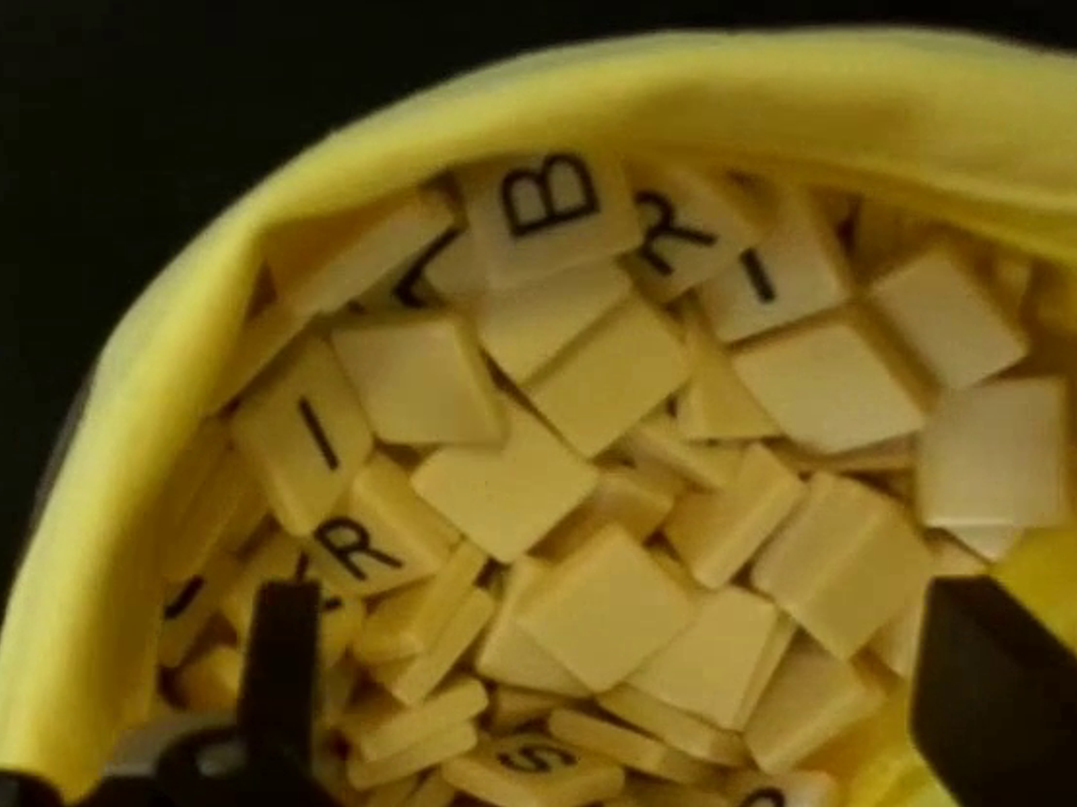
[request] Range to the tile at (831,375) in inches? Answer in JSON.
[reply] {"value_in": 6.8}
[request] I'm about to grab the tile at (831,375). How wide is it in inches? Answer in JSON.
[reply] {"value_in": 0.7}
